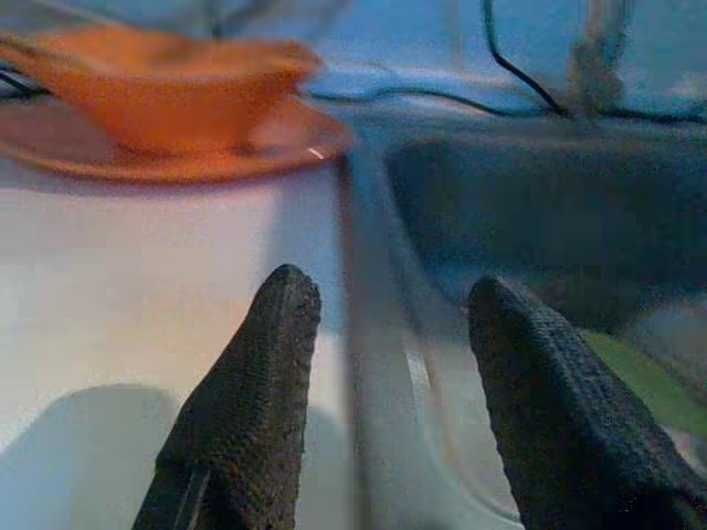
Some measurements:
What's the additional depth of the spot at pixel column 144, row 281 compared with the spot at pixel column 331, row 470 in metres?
0.069 m.
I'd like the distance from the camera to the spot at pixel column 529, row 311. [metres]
0.081 m.
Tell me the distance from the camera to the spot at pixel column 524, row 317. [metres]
0.080 m.
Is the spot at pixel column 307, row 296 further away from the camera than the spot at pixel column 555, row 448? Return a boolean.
True
